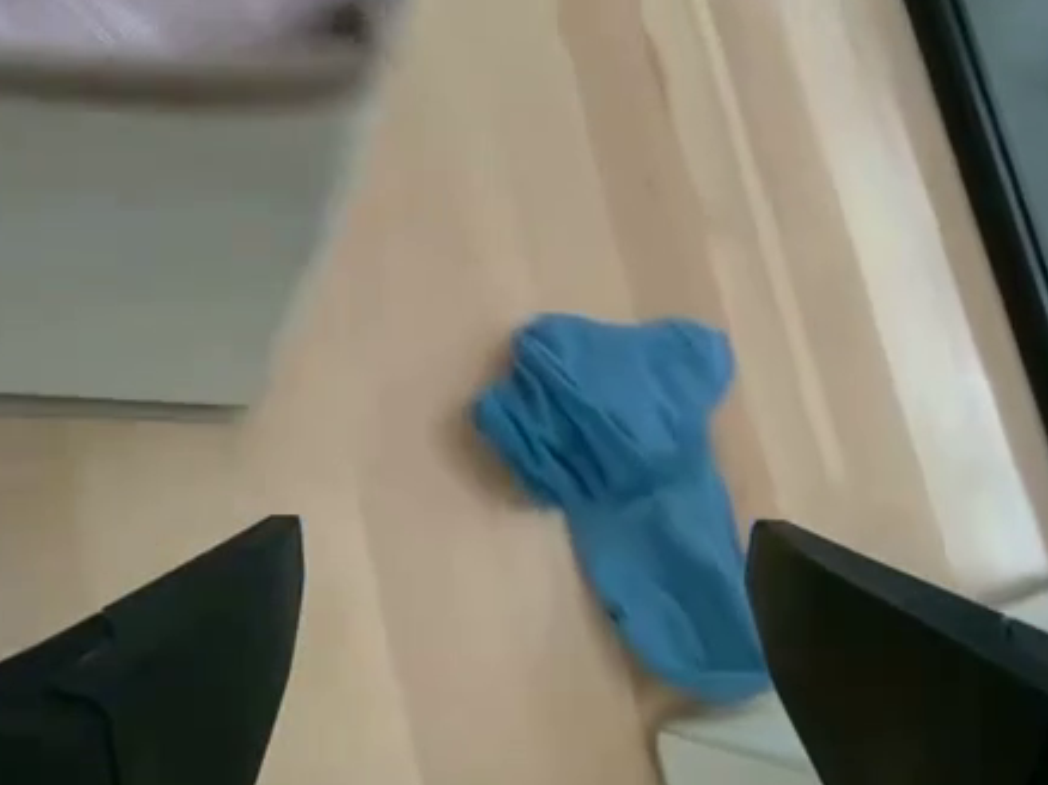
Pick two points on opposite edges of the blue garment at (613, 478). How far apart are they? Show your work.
Actual size ≈ 13.5 cm
Edge pixels: (596, 322), (632, 650)
Apparent size = √((632 - 596)² + (650 - 322)²) = 330 px
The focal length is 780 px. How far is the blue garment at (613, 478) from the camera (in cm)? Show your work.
Depth = focal length · actual size / apparent size = 780 · 13.5 / 330 = 31.9 cm
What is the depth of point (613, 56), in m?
0.376
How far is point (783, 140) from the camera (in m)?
0.402
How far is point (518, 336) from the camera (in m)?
0.320
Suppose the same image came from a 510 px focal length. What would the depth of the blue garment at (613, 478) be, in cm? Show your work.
Depth = focal length · actual size / apparent size = 510 · 13.5 / 330 = 20.9 cm
